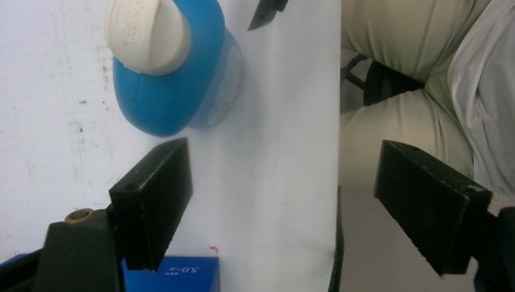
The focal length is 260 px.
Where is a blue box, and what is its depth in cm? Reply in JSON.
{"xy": [186, 274], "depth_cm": 28.4}
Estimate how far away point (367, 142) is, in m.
0.426
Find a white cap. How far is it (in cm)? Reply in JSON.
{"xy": [147, 28], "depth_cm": 10.1}
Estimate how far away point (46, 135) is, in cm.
29.8
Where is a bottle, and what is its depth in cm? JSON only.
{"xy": [177, 63], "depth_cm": 12.0}
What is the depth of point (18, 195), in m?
0.308
